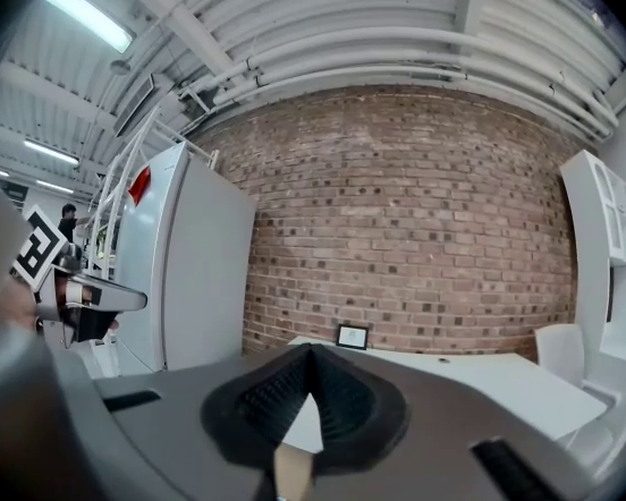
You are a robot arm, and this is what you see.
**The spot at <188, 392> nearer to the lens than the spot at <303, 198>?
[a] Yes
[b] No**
a

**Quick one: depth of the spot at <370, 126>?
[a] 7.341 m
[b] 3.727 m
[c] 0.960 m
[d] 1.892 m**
c

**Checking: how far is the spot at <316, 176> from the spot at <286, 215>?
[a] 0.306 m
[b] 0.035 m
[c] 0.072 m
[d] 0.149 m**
a

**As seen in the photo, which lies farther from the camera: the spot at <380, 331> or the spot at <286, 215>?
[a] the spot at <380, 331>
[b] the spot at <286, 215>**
b

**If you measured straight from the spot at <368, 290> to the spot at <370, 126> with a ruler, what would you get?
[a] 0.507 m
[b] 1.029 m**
b

